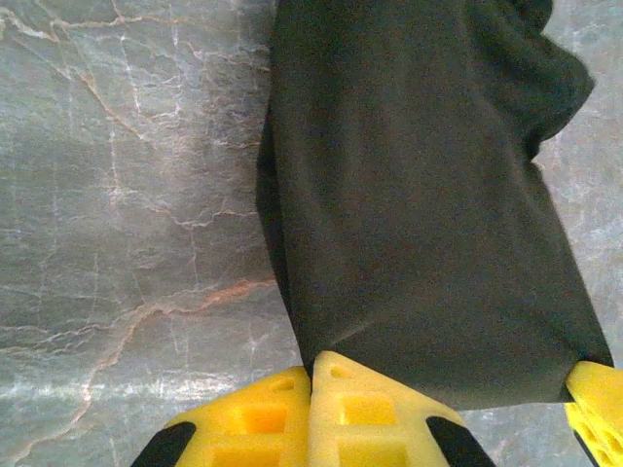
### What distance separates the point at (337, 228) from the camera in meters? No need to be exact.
0.13 m

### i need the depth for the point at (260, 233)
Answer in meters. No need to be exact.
0.15 m

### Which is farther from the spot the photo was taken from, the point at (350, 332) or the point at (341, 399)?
the point at (350, 332)

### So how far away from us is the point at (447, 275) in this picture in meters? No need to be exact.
0.16 m

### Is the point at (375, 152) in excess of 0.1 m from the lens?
yes

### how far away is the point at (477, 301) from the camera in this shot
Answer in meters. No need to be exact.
0.17 m

